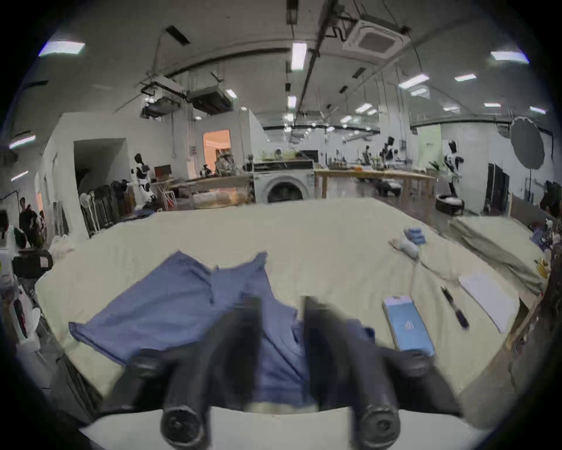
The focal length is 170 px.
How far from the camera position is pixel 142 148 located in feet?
12.161

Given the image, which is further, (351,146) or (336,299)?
(351,146)

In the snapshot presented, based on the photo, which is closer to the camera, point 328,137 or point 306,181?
point 306,181

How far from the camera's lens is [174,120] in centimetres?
463.7

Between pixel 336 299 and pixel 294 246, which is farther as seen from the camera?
pixel 294 246

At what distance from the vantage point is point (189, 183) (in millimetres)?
1629

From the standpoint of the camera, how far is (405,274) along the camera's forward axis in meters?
0.348

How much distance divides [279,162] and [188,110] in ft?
20.271

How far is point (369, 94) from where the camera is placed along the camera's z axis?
201.27 inches

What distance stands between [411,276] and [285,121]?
869.4 cm

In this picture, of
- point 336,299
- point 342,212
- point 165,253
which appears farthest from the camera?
point 342,212

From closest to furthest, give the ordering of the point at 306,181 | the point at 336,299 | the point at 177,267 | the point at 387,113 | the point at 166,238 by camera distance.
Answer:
1. the point at 336,299
2. the point at 177,267
3. the point at 166,238
4. the point at 306,181
5. the point at 387,113

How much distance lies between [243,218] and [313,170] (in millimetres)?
963

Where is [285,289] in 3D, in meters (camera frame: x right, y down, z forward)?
(0.011, 0.150, 0.370)

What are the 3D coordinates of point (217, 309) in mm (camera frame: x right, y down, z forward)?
(-133, 178, 306)

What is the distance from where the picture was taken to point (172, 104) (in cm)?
385.7

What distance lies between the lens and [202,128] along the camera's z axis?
18.032ft

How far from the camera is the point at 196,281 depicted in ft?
1.295

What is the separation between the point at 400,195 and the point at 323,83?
6738 mm

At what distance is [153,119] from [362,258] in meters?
7.554

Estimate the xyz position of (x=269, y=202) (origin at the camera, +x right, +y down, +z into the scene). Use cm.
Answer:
(-12.0, -23.3, 167.7)

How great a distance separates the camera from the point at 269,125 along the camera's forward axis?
734.6cm

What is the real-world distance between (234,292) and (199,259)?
0.219 meters
